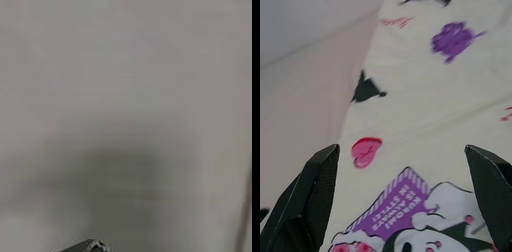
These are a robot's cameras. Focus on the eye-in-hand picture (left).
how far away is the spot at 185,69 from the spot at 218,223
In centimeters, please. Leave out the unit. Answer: 8.4
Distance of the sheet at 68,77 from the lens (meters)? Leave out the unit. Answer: 0.254
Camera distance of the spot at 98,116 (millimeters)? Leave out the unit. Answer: 247
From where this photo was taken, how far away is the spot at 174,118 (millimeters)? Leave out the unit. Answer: 247
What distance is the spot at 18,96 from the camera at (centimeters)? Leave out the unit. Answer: 25.0
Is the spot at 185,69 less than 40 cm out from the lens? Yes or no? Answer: yes
